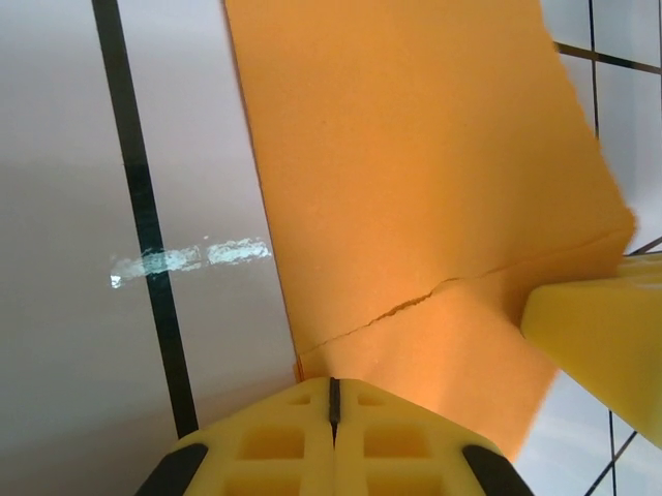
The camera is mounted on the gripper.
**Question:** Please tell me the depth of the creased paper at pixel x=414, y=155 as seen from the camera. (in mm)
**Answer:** Roughly 113 mm.

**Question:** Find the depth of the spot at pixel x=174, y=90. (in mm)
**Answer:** Roughly 75 mm.

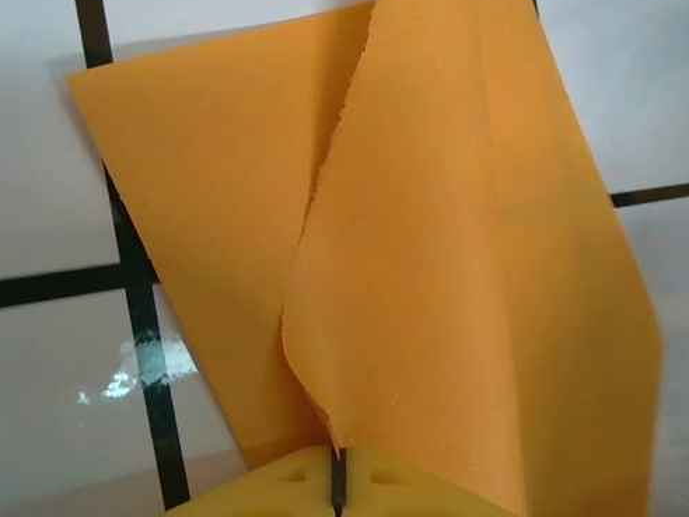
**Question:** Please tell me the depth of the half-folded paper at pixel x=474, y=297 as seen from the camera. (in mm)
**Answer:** Roughly 101 mm.

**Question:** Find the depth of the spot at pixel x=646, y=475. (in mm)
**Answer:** Roughly 141 mm.

